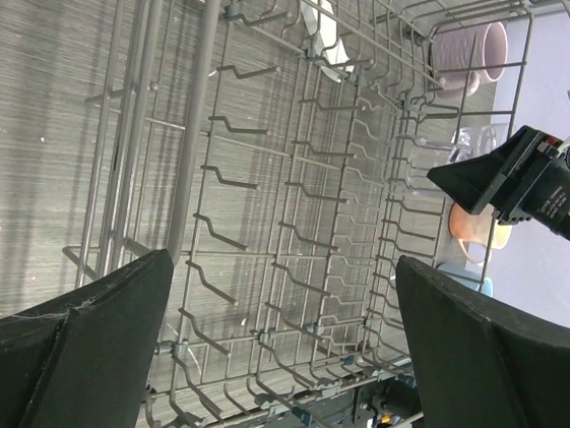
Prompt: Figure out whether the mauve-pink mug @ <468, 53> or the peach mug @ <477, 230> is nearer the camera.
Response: The mauve-pink mug sits closer.

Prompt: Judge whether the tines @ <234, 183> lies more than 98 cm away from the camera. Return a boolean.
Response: false

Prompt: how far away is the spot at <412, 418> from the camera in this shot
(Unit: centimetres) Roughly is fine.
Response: The camera is 61 cm from the spot at <412, 418>.

